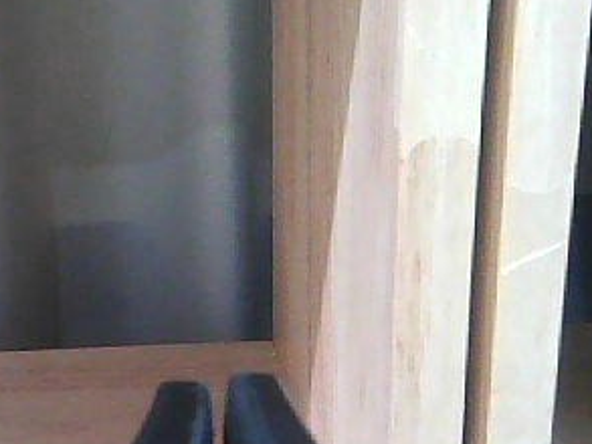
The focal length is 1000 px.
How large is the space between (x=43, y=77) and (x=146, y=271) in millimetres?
134

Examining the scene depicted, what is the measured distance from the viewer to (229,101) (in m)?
0.59

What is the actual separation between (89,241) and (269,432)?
51.9 centimetres

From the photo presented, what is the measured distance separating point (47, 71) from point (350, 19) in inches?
12.96

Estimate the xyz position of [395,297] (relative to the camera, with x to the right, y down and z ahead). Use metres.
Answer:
(0.023, 0.018, 0.240)

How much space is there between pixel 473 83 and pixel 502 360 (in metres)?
0.07

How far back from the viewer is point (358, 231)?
0.28m

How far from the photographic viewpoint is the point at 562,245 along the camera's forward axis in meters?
0.24

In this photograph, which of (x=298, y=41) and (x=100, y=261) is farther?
(x=100, y=261)

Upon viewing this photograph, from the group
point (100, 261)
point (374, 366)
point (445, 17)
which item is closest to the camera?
point (445, 17)

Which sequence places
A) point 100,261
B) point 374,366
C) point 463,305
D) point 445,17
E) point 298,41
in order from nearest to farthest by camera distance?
1. point 445,17
2. point 463,305
3. point 374,366
4. point 298,41
5. point 100,261

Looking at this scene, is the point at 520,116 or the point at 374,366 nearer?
the point at 520,116

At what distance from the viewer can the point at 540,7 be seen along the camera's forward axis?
0.723 feet

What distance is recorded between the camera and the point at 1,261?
599 mm

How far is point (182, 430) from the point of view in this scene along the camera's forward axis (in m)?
0.10

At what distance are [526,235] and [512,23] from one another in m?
0.05

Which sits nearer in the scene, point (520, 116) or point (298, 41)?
point (520, 116)

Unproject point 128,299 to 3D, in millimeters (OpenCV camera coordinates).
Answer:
(-105, 49, 617)

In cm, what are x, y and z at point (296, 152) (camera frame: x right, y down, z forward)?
(0.0, -3.1, 44.2)

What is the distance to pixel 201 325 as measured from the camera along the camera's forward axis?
616mm

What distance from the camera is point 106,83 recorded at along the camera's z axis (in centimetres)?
57.7

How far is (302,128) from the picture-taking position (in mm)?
412
